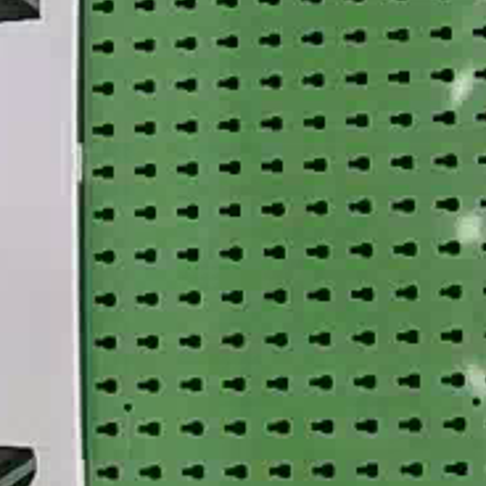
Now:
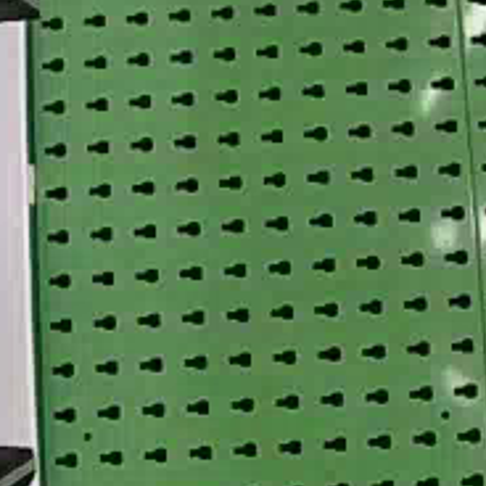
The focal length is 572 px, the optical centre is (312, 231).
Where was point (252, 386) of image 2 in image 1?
[285, 366]
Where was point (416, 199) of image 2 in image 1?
[455, 188]
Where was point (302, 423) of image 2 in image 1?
[334, 404]
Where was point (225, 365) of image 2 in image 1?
[261, 344]
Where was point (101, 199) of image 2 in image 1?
[146, 179]
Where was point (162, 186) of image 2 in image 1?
[205, 167]
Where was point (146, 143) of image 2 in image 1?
[191, 125]
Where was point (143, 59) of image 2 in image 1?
[190, 43]
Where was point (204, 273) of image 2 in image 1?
[244, 254]
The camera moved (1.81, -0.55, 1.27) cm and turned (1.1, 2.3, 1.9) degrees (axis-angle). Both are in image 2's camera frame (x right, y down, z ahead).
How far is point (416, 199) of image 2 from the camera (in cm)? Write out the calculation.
Same point in image 1: (455, 188)
Lens distortion: small
With the camera's turn undone = (455, 188) rotated by (-1.1, -2.3, -1.9) degrees = (429, 195)
Disparity in x = 429 − 416 = 13 px
Pixels from centre = 429 − 312 = 117 px
Depth = (focal length × move right − pixels from centre × move ahead) ÷ disparity = (572 × 1.81 − 117 × 1.27) ÷ 13 = (1035.32 − 148.59) ÷ 13 = 886.73 ÷ 13 = 68.2 cm
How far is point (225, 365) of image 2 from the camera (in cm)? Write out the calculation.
Same point in image 1: (261, 344)
Lens distortion: small
With the camera's turn undone = (261, 344) rotated by (-1.1, -2.3, -1.9) degrees = (242, 358)
Disparity in x = 242 − 225 = 17 px
Pixels from centre = 242 − 312 = -70 px
Depth = (focal length × move right − pixels from centre × move ahead) ÷ disparity = (572 × 1.81 − (-70) × 1.27) ÷ 17 = (1035.32 − (-88.9)) ÷ 17 = 1124.22 ÷ 17 = 66.1 cm
